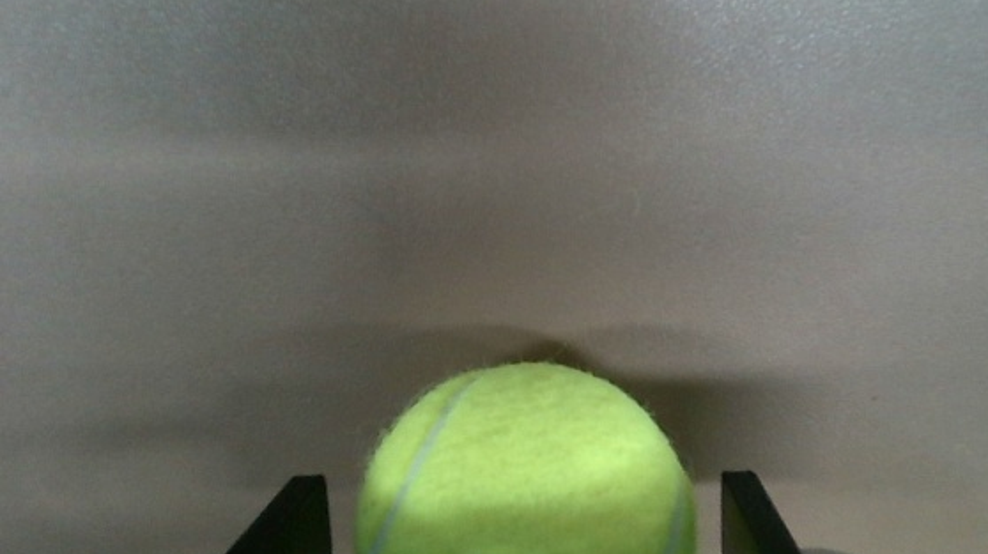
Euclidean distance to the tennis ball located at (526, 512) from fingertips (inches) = 2.1
